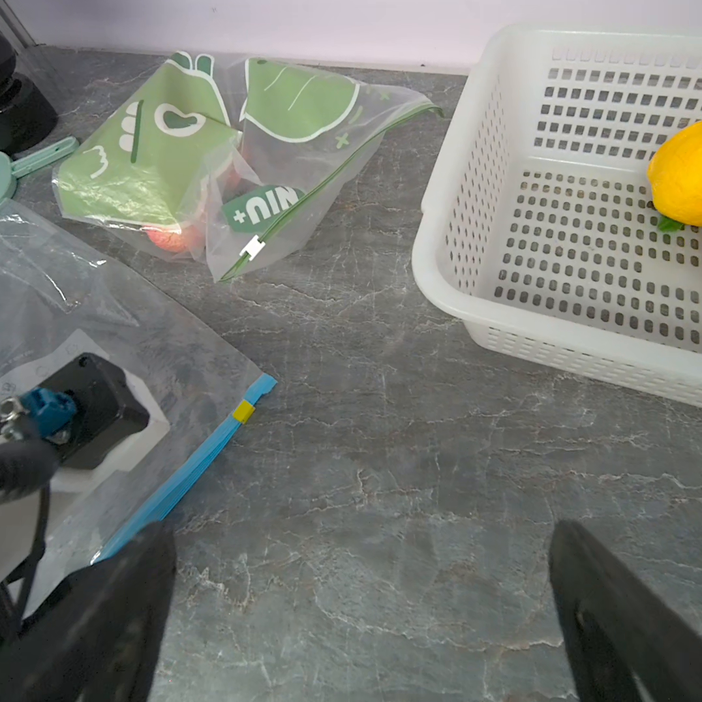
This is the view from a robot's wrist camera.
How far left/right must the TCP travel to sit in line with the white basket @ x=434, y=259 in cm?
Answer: 4.1 to the right
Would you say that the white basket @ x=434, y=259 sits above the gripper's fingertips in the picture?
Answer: yes
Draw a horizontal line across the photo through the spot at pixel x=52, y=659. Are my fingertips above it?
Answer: yes
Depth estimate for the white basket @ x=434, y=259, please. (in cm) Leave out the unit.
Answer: 24.7
